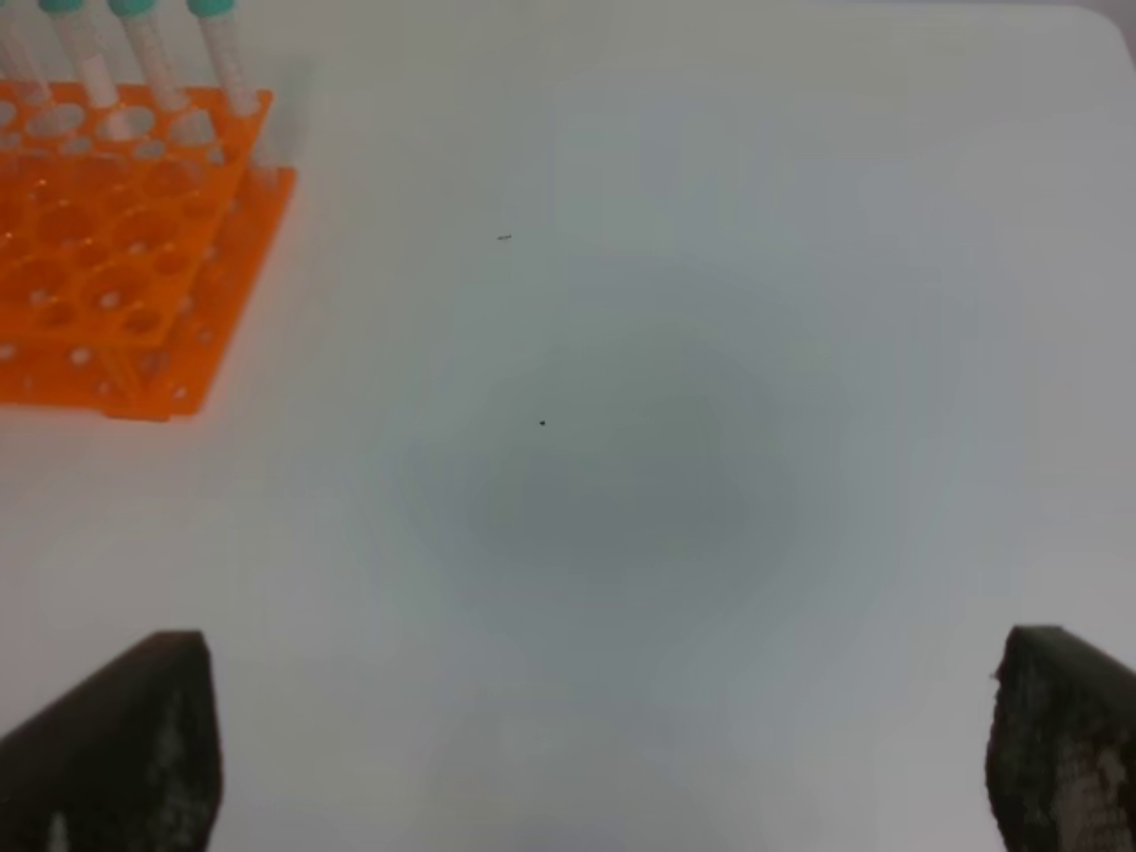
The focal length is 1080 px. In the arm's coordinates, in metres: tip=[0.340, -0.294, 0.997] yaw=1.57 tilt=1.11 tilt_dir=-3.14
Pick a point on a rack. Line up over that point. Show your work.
Rack: pixel (109, 267)
Spot straight below the gripper: below the picture
Offset right in the picture ≈ -0.175 m
Offset up in the picture ≈ 0.277 m
Picture right, in the arm's axes = (cos(yaw), sin(yaw)) = (cos(1.57), sin(1.57)) = (0.001, 1.000)
Picture up, in the arm's axes = (-sin(yaw), cos(yaw)) = (-1.000, 0.001)
Move = offset right × picture right + offset up × picture up = -0.175 × (0.001, 1.000) + 0.277 × (-1.000, 0.001) = (-0.277, -0.175) m
Goal = tip + move = (0.340, -0.294) + (-0.277, -0.175) = (0.063, -0.469) m
Length of the move = √((-0.277)² + (-0.175)²) = 0.328 m
Already lined up (within 0.02 m)? 0.328 ≥ 0.02, so no
